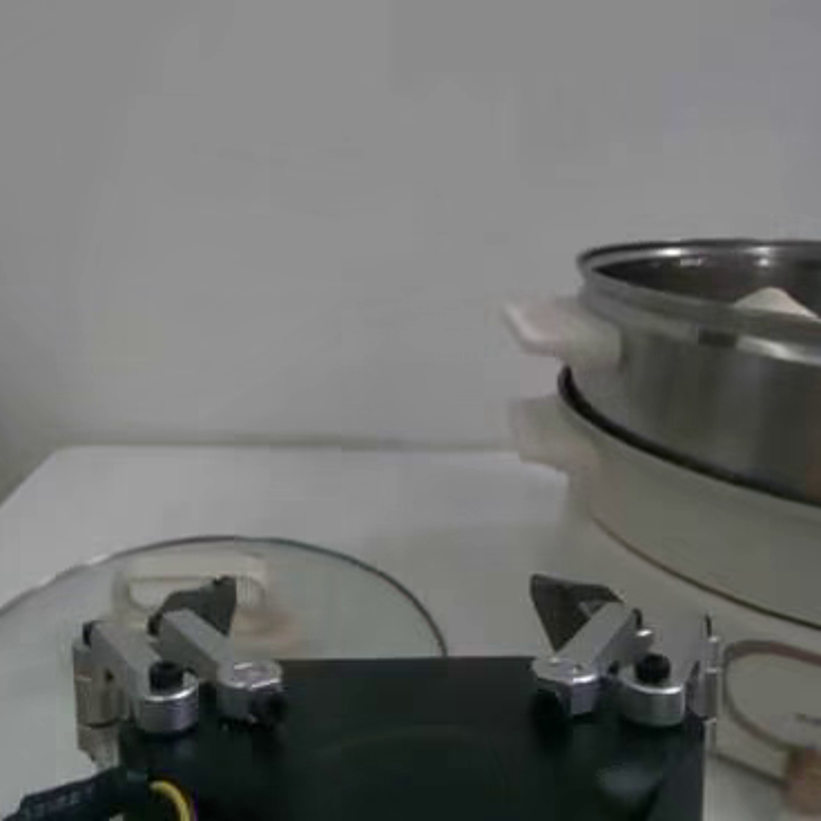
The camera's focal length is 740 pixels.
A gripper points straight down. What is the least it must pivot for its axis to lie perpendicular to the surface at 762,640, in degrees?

84

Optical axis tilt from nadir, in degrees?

71

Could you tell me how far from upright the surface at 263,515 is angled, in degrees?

90

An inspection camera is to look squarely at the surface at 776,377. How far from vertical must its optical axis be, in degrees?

89

